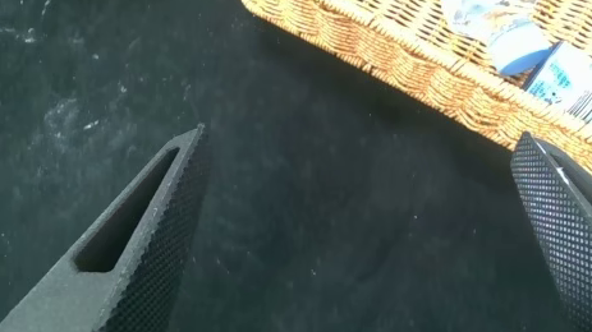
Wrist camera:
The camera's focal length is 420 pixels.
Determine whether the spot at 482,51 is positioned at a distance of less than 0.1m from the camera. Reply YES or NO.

NO

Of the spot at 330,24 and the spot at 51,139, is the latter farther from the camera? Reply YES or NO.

YES

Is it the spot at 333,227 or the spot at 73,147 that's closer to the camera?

the spot at 333,227

